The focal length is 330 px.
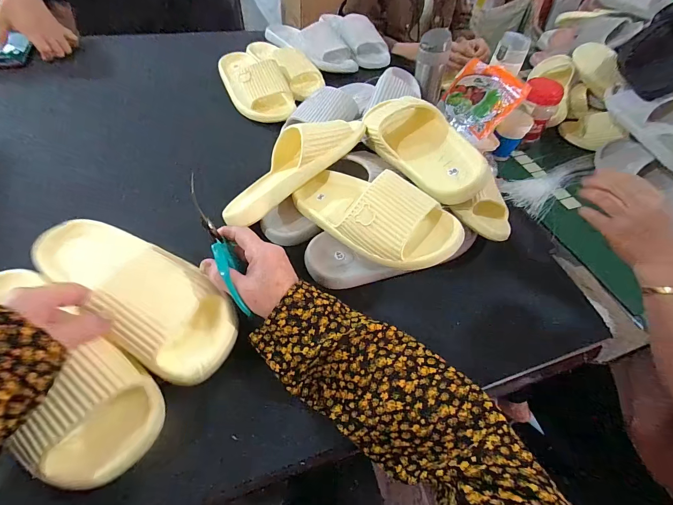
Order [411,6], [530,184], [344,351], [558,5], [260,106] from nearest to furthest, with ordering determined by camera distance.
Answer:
[344,351]
[260,106]
[530,184]
[411,6]
[558,5]

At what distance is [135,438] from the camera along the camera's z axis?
0.937ft

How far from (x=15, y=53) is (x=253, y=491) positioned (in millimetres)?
1008

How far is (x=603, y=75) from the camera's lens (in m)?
0.85

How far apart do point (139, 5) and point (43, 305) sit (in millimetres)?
1321

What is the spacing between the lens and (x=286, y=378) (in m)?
0.33

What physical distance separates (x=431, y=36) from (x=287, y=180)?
1.610ft

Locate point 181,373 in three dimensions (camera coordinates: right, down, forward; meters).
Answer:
(-0.146, 0.114, 0.311)

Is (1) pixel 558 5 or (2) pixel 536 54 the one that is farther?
(1) pixel 558 5

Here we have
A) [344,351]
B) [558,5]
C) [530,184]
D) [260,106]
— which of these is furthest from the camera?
[558,5]

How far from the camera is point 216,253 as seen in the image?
33.3cm

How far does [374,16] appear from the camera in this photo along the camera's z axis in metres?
1.06

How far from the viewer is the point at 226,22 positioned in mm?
1208

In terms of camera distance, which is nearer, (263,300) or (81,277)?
(263,300)

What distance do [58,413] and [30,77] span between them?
0.79 meters

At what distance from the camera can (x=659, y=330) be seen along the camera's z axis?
41.3cm

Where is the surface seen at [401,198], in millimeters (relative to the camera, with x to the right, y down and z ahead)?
(75, -63, 382)

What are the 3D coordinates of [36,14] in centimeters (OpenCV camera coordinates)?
(-63.0, -49.9, 69.3)

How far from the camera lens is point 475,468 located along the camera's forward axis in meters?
0.25

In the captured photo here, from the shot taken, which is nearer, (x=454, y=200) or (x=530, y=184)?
(x=454, y=200)

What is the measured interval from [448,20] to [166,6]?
0.99m

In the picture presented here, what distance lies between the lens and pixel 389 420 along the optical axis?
29.9cm

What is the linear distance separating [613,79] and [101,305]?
115.7 cm
